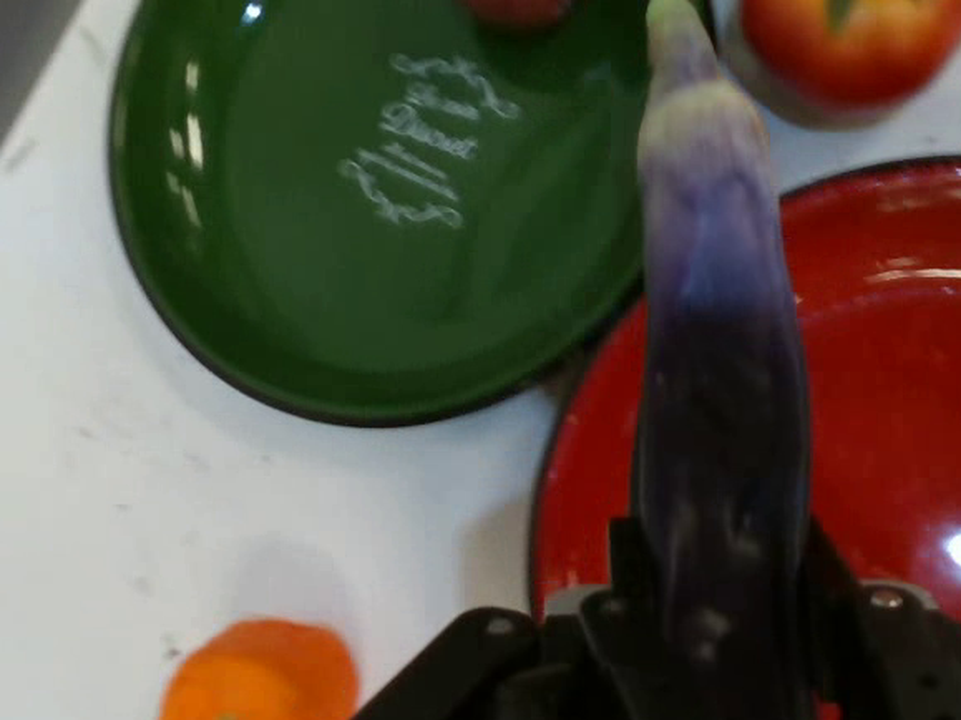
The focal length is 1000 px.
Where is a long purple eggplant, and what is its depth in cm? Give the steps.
Pixel: (716, 382)
Edge pixels: (646, 364), (804, 362)
Size in the image = sqrt((804 - 646)^2 + (364 - 362)^2) = 158 px
Actual size: about 2.5 cm
Depth = focal length * actual size / size in the image = 1000 * 2.5 / 158 = 15.8 cm
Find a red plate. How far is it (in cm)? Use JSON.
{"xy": [928, 417], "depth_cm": 32.2}
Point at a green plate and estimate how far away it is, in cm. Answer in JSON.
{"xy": [365, 218], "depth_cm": 38.2}
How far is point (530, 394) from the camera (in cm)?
36.1
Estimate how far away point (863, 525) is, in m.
0.325
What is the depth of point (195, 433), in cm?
39.6
